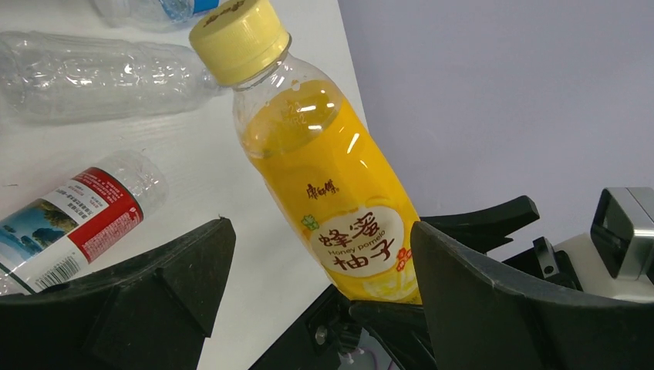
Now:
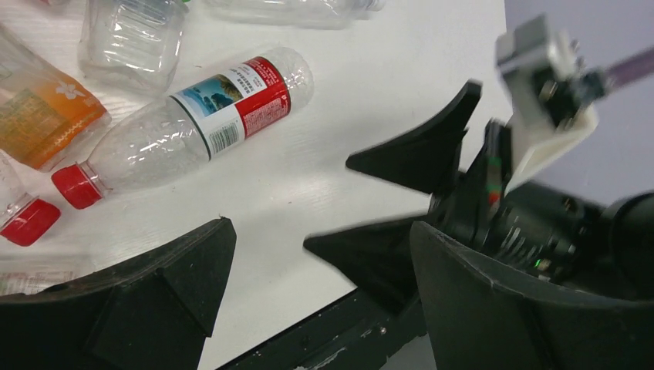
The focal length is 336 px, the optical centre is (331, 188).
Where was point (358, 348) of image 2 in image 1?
out of view
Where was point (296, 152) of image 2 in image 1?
hidden
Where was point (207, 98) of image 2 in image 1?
[26, 237]
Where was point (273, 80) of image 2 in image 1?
[116, 196]
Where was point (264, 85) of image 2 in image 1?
[105, 204]
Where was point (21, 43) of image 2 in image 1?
out of view
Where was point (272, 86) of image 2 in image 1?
[116, 203]
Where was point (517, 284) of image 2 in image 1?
on the gripper
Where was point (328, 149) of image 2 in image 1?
hidden
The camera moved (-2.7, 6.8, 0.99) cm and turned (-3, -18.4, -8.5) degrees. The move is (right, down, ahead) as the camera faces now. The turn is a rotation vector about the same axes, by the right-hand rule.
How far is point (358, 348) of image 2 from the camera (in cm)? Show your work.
In image 1: out of view, so can't triangulate
Depth ≈ 46.5 cm
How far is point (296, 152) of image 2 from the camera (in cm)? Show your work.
In image 1: hidden, so can't triangulate
Depth ≈ 38.8 cm
